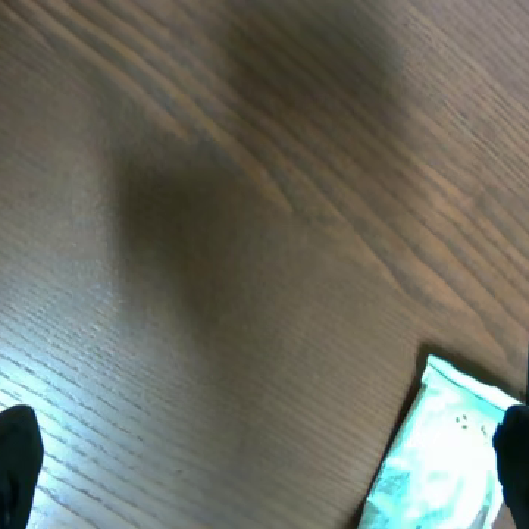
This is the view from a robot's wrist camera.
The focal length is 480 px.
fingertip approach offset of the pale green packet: 9.5 cm
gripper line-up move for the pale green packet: right: 8.9 cm / down: 13.5 cm
